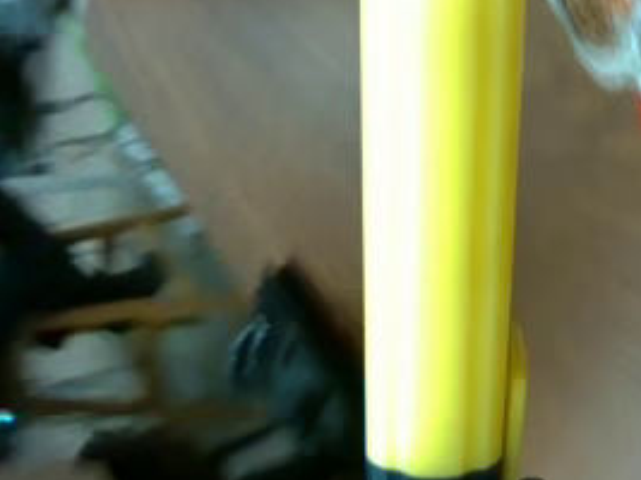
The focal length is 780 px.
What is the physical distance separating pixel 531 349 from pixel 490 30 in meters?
0.289

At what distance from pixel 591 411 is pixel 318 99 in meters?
0.238

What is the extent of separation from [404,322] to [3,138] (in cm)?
383.5

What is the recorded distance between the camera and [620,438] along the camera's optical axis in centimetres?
29.6

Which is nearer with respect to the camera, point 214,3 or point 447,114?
point 447,114

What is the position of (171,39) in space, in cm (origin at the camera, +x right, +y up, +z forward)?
(-10.9, 15.1, 61.2)

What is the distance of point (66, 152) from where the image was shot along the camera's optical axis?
3178 millimetres

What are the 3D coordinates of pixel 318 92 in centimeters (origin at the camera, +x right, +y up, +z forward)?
(0.1, 8.4, 45.2)

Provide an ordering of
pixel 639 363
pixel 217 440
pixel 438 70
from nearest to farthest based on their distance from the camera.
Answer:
pixel 438 70 < pixel 639 363 < pixel 217 440

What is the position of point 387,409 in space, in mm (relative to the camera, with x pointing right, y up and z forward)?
(7, -16, 73)

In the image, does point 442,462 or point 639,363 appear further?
point 639,363

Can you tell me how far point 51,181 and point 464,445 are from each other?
3.306 meters

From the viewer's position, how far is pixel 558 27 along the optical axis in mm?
300

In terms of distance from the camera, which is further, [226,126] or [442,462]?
[226,126]

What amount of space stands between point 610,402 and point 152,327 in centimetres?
195.2

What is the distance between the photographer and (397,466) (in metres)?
0.074

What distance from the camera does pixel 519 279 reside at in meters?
0.334

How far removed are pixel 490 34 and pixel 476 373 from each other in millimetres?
30

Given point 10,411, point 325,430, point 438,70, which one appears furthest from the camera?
point 10,411

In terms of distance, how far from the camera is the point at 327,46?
439 mm

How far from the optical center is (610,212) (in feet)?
0.946

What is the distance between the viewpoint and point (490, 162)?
0.214 feet

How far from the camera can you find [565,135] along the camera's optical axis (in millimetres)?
304
